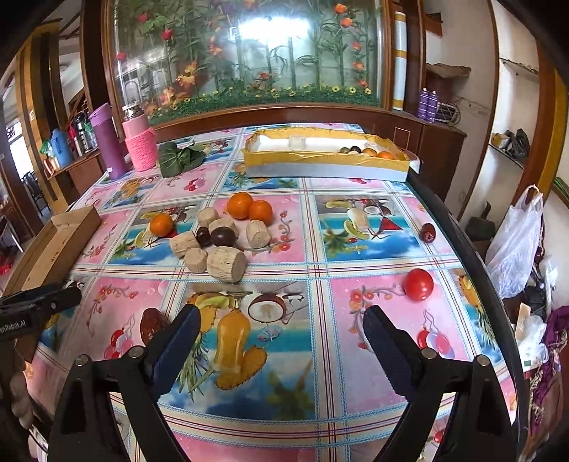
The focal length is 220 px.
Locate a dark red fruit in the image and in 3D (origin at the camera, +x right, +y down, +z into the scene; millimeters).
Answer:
[152,324], at (-107, 66, 151)

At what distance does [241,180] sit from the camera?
14.16 inches

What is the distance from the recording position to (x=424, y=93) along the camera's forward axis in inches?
34.87

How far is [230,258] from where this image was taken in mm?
193

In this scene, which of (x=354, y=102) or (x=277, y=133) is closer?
(x=277, y=133)

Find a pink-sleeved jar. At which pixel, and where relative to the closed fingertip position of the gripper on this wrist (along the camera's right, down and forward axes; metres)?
(140, 141), offset (-0.345, -0.289, 0.279)

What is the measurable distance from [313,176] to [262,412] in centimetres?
33.5

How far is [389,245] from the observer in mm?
233

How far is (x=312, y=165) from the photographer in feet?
1.094

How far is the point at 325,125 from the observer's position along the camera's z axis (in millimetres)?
529

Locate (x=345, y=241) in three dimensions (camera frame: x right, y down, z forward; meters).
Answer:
(0.074, -0.004, 0.242)

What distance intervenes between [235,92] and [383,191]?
1.239 meters

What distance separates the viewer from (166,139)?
3.837 ft

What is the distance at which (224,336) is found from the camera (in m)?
0.169

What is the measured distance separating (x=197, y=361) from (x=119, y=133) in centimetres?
170.7

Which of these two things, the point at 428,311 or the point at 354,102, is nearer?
the point at 428,311

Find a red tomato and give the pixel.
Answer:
(418, 284)

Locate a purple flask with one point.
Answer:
(106, 141)

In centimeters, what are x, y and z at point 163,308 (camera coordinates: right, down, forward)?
(-11.7, 6.3, 18.8)

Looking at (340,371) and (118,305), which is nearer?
(340,371)

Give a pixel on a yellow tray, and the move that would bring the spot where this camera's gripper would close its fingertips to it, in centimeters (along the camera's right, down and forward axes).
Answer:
(327, 156), offset (7.2, -17.6, 18.9)

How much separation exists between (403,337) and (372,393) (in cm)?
8.9
